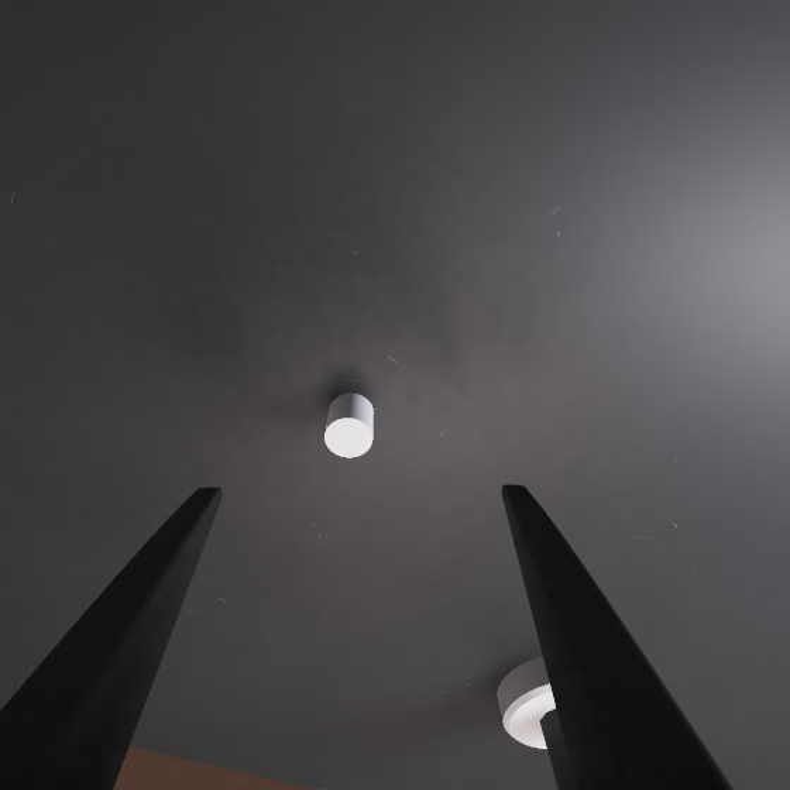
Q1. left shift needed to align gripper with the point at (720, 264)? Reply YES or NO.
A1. NO

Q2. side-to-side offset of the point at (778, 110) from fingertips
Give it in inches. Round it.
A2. 5in right

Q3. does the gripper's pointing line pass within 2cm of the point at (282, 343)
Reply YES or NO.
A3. NO

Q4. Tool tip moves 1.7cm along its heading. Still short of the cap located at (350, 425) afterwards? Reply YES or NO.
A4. YES

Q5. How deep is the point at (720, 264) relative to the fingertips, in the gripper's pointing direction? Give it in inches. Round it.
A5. Roughly 2in

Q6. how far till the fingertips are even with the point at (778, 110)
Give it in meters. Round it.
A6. Roughly 0.06m

